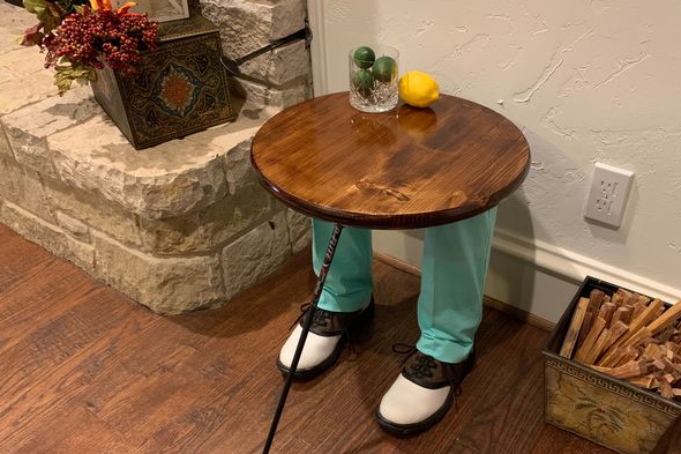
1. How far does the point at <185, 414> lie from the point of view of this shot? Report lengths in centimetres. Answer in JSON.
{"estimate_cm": 154.6}
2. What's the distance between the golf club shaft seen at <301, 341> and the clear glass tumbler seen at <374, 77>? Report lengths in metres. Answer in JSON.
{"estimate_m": 0.446}
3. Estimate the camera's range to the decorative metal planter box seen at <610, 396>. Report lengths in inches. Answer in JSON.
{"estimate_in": 55.4}
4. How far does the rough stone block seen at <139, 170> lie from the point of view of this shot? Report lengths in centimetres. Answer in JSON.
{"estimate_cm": 155.8}
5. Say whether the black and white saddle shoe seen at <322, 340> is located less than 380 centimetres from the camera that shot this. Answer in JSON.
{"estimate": true}
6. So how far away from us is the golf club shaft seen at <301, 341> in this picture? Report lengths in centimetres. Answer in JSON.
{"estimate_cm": 135.1}
